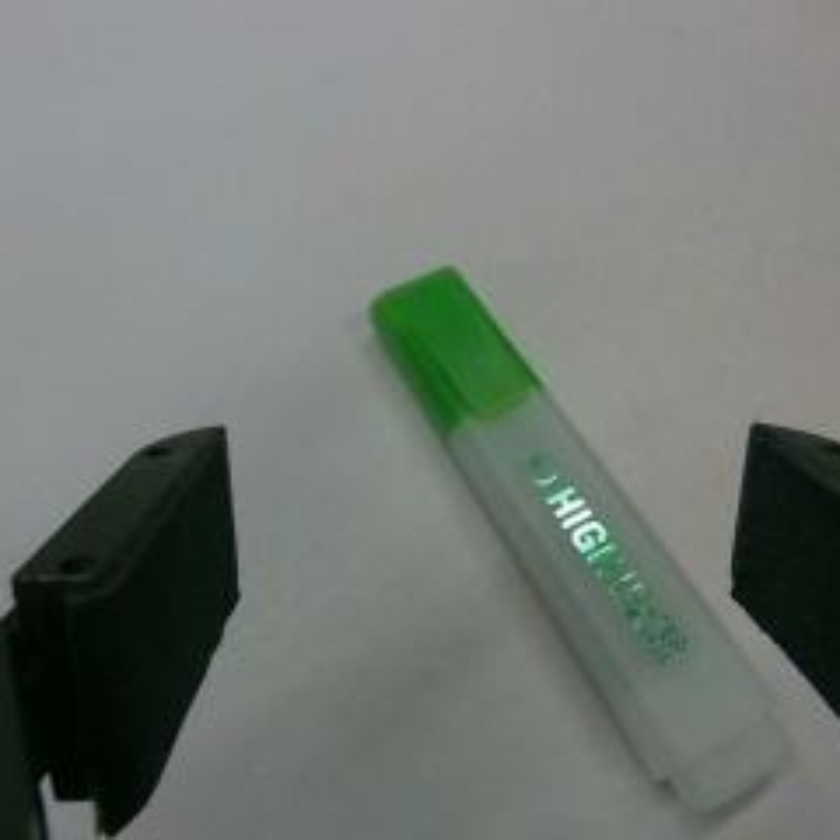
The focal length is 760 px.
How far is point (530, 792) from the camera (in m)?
0.143
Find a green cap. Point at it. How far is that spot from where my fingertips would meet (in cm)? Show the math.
Where the fingertips would meet: pixel (491, 470), depth ≈ 11.4 cm
Green cap: pixel (456, 355), depth ≈ 17.5 cm
Forward = object depth − fingertip depth = 17.5 − 11.4 = 6.1 cm
Right of the fingertips ≈ -0.3 cm
Down from the fingertips ≈ -2.2 cm
Straight-line distance = √(forward² + right² + down²) = √(6.1² + (-0.3)² + (-2.2)²) = 6.5 cm
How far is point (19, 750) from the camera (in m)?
0.053
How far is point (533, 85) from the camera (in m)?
0.245
